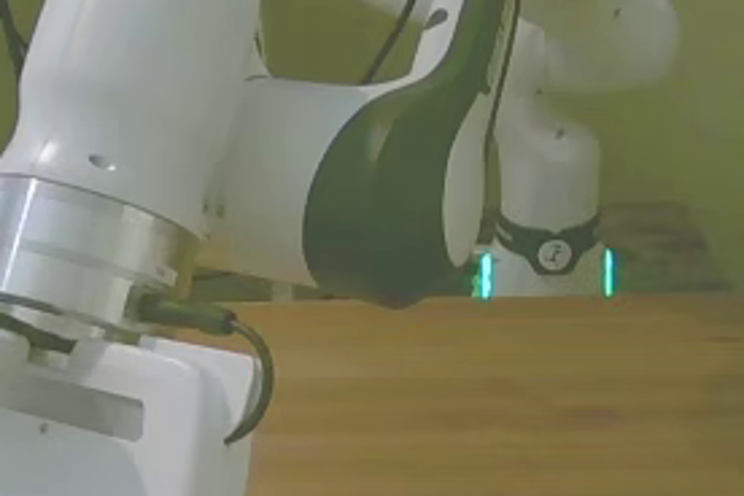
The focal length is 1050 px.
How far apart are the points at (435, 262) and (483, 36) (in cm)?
12.6
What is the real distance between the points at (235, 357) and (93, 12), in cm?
14.4
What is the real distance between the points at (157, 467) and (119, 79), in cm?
14.7
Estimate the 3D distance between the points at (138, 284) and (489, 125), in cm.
21.2
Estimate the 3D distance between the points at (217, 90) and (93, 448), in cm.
14.9
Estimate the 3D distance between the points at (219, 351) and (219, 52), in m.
0.123
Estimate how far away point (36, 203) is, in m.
0.388
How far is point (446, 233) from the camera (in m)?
0.452
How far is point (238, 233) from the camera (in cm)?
47.3
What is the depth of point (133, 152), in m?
0.397
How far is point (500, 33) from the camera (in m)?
0.526
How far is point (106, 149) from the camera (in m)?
0.393
